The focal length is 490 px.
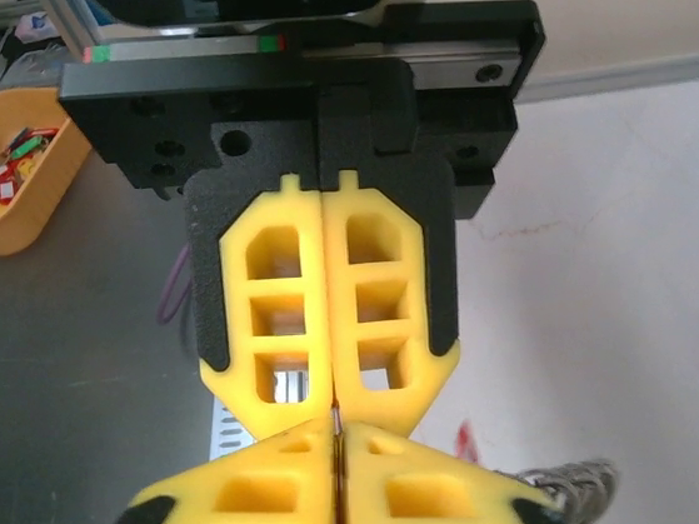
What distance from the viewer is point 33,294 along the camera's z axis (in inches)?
21.13

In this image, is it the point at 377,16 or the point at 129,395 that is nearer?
the point at 377,16

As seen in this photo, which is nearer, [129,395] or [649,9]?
[129,395]

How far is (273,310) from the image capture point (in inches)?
3.85

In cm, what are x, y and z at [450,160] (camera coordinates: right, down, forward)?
(2.7, -2.7, 13.2)

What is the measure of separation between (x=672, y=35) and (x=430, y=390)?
0.81m

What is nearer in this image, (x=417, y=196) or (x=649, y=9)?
(x=417, y=196)

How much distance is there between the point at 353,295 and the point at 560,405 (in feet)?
1.27

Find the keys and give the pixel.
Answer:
(569, 483)

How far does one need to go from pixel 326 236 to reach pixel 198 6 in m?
0.05

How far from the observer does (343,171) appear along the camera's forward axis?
0.311ft

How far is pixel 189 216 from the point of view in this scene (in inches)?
3.65

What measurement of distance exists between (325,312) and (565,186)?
524 millimetres

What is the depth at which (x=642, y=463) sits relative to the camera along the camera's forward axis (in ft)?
1.26

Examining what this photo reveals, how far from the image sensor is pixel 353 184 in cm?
9.4

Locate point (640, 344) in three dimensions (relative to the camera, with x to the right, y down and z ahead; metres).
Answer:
(0.258, 0.073, 0.439)

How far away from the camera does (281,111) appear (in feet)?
0.33

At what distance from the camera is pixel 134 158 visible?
113mm
